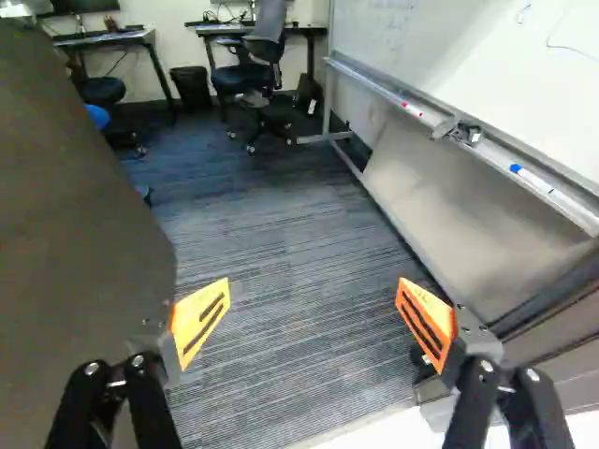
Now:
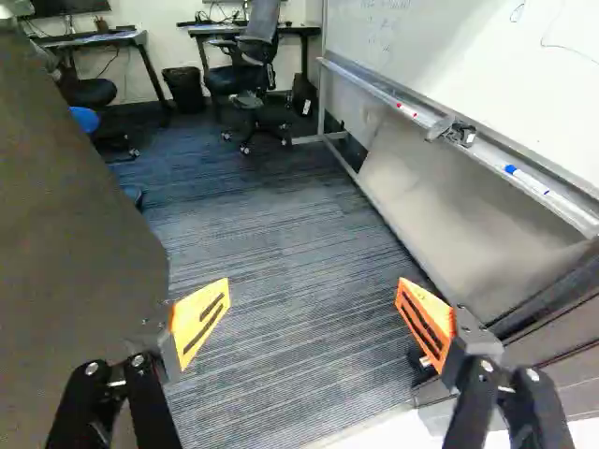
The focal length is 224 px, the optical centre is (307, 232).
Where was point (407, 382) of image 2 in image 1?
[409, 379]
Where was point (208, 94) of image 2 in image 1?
[214, 94]
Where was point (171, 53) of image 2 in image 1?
[179, 53]
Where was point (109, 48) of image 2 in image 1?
[118, 47]
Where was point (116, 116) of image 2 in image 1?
[124, 114]
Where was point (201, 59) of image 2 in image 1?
[208, 58]
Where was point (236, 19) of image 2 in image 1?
[243, 19]
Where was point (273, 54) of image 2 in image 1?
[280, 54]
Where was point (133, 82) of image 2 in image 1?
[141, 81]
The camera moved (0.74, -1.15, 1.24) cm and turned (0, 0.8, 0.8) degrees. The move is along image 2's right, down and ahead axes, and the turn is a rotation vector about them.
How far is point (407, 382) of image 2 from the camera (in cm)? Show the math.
Same point in image 1: (409, 379)
Lens distortion: small
Corrected for the turn = (409, 379) rotated by (0, -0.8, -0.8) degrees = (407, 377)
Parallax in y = 377 - 382 = -5 px, too small to triangulate
Estimated depth ≈ 83.9 cm
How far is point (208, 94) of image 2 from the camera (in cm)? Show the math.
Same point in image 1: (214, 94)
Lens distortion: small
Corrected for the turn = (214, 94) rotated by (0, -0.8, -0.8) degrees = (208, 95)
Parallax in y = 95 - 94 = 1 px, too small to triangulate
Estimated depth ≈ 268.6 cm
